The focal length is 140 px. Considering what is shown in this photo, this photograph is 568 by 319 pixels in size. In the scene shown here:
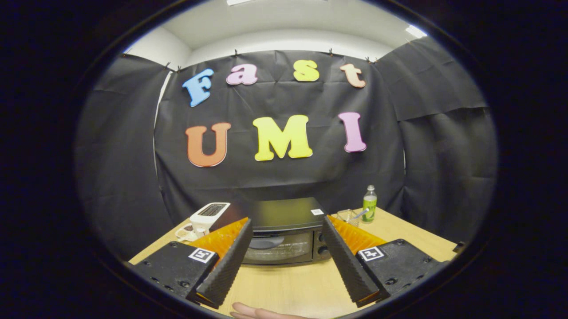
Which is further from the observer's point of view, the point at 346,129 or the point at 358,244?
the point at 346,129

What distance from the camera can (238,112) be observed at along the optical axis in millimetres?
824

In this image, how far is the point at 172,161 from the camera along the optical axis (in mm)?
704

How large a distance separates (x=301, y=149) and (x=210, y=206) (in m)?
0.618

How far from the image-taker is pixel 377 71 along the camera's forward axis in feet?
2.777

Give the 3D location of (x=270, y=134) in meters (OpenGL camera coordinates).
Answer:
(-0.109, 0.192, -0.848)

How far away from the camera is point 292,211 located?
16.45 inches

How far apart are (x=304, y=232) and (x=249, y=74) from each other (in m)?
1.125

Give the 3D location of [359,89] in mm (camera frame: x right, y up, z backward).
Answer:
(561, 656, -872)

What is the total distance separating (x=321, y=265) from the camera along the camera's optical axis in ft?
0.972

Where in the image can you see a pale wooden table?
[288, 283]

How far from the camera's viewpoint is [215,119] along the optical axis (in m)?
0.801

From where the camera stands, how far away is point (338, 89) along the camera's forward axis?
87.5 cm

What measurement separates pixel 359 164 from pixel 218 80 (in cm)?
122.8

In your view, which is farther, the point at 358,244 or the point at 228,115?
the point at 228,115

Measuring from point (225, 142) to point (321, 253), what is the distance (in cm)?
80.4

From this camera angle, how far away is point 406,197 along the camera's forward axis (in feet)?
2.607

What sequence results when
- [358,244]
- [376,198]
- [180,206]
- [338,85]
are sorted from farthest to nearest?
[338,85] → [180,206] → [376,198] → [358,244]
